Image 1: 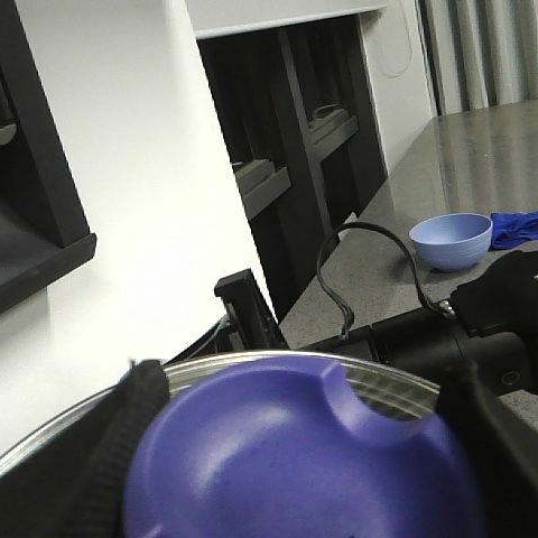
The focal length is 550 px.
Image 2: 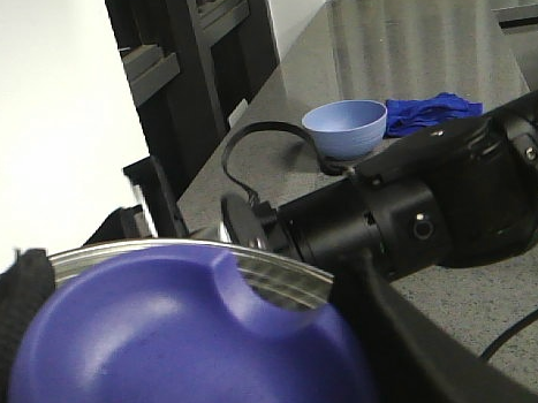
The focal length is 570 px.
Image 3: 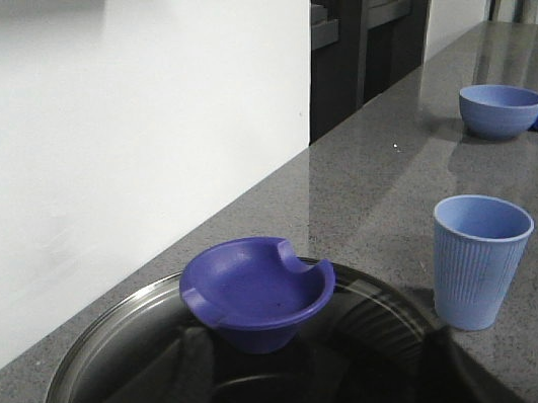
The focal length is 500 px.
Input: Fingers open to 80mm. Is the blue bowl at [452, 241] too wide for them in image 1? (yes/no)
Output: yes
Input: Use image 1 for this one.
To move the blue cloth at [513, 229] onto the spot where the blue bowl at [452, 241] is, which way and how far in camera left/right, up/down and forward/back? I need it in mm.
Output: 118mm to the left; 23mm down; 13mm back
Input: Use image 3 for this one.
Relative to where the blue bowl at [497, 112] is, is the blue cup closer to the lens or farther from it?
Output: closer
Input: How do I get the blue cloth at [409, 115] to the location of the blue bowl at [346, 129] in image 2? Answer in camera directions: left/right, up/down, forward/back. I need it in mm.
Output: 119mm to the left; 25mm down; 16mm back
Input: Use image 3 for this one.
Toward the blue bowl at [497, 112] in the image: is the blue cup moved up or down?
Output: up
